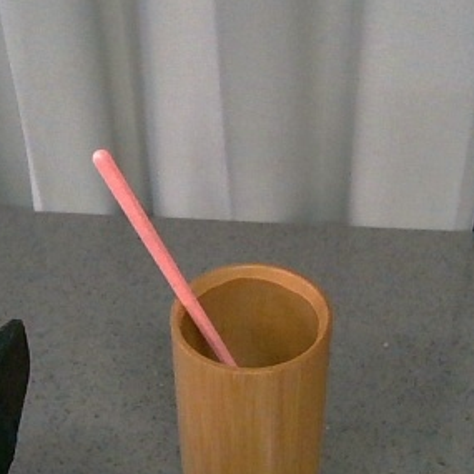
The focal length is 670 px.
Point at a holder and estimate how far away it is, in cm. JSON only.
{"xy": [251, 401], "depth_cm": 30.2}
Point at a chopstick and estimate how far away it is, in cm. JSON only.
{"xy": [157, 246], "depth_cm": 32.0}
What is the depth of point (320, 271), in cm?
56.9
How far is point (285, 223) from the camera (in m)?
0.634
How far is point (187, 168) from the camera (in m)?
0.618
